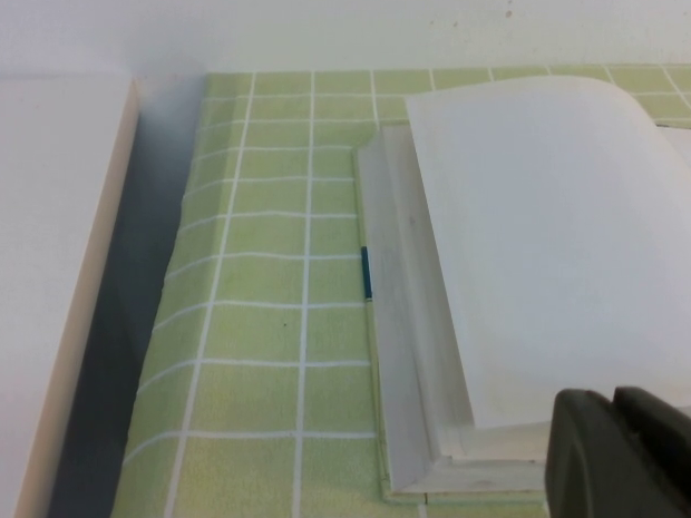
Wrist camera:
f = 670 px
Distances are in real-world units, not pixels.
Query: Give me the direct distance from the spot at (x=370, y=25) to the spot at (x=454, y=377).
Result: 345 millimeters
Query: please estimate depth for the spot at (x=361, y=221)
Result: 406 millimeters
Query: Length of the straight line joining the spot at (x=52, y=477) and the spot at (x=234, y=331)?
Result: 102 millimeters
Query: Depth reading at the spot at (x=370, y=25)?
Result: 535 millimeters
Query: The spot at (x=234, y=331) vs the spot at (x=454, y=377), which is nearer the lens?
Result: the spot at (x=454, y=377)
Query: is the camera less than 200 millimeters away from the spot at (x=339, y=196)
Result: no
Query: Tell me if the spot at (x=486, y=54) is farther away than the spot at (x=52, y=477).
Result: yes
